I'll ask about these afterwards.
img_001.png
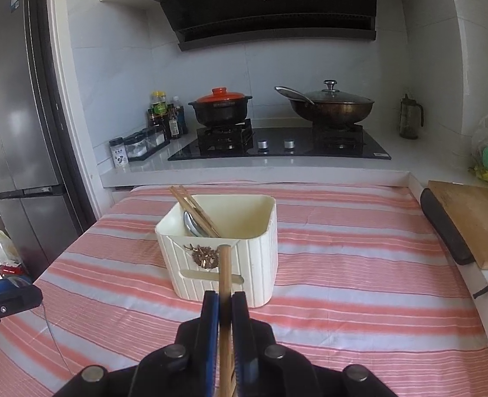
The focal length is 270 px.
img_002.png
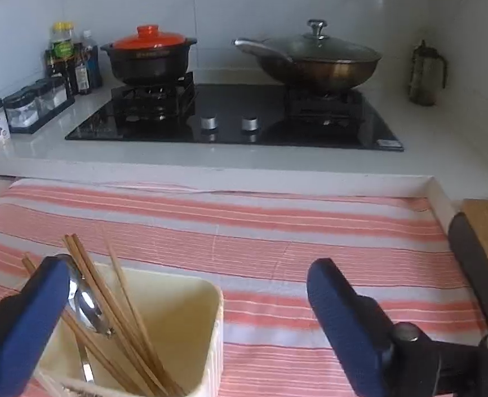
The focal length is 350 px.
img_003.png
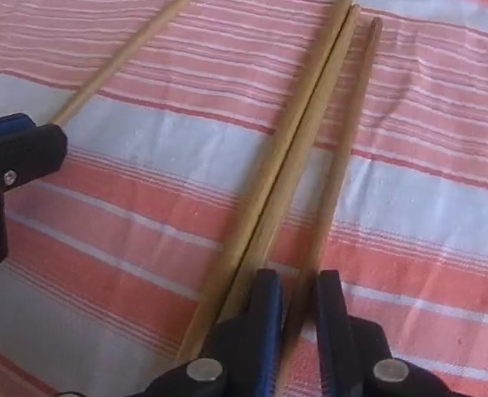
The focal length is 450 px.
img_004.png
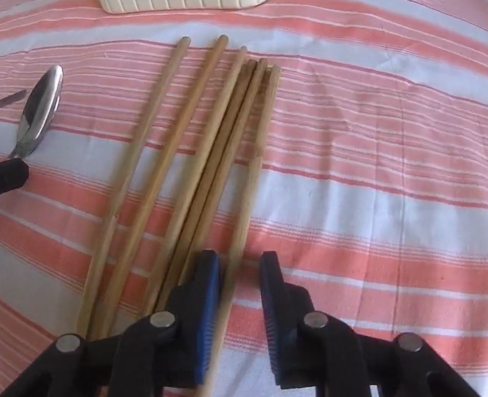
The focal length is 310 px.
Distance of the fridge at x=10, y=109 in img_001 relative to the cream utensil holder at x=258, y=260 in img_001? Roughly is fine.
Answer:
122cm.
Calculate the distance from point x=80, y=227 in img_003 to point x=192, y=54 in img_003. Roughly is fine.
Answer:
9cm.
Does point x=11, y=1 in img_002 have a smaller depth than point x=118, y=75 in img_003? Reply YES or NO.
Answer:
NO.
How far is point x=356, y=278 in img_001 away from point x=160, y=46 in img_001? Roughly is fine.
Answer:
136cm.
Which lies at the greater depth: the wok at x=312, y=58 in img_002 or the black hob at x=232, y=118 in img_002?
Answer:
The black hob.
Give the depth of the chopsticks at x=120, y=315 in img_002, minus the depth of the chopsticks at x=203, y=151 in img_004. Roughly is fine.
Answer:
16cm.
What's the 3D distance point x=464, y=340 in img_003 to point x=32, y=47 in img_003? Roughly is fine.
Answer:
23cm.
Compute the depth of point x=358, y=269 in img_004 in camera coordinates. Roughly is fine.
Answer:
13cm.
